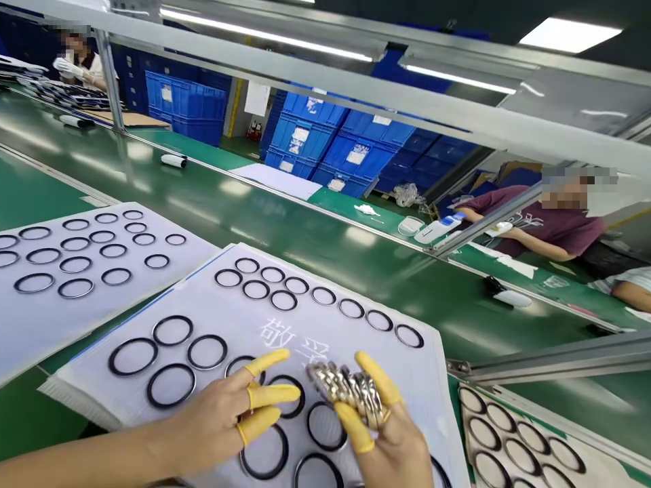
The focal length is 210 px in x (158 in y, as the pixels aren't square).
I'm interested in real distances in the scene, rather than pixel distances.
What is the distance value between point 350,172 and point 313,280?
1.342m

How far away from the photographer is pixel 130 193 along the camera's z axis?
1.375 m

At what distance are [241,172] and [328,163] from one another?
674mm

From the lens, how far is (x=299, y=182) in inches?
50.50

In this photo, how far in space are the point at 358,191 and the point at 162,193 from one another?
5.543 ft

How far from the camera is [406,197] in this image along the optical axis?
4.317m

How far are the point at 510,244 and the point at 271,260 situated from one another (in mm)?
1731

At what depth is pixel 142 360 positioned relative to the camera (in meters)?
0.232

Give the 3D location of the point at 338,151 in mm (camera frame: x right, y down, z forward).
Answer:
(74, -828, 1490)

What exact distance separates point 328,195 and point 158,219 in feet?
3.408

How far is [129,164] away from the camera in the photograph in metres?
1.250

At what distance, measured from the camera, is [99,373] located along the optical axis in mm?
202

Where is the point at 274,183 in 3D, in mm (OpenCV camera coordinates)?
(-286, -453, 1161)

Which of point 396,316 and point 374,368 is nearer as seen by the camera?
point 374,368

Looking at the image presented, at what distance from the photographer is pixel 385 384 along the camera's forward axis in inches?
9.88

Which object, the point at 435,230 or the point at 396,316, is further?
the point at 435,230

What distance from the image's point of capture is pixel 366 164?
5.001 feet

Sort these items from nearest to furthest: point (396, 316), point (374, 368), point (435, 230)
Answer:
point (374, 368) < point (396, 316) < point (435, 230)

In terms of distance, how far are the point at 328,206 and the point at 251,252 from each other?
81.1 cm

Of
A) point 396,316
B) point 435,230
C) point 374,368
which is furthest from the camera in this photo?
point 435,230

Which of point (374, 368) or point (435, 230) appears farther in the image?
point (435, 230)

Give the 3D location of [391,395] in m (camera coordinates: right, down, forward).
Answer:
(0.061, 0.200, 0.245)

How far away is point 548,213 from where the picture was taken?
1575mm
